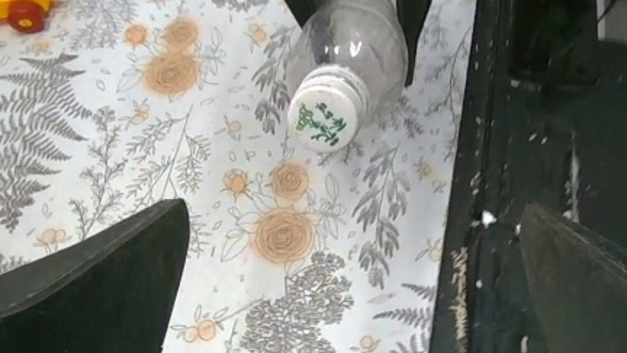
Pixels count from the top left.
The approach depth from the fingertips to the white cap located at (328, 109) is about 7.4 cm.
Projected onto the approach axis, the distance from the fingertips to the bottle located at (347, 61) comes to 10.7 cm.
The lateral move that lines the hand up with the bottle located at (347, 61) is 0.5 cm left.
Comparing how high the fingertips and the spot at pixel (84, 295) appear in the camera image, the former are higher.
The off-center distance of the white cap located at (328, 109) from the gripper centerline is 1.2 cm left.
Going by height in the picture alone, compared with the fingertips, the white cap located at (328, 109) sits higher.
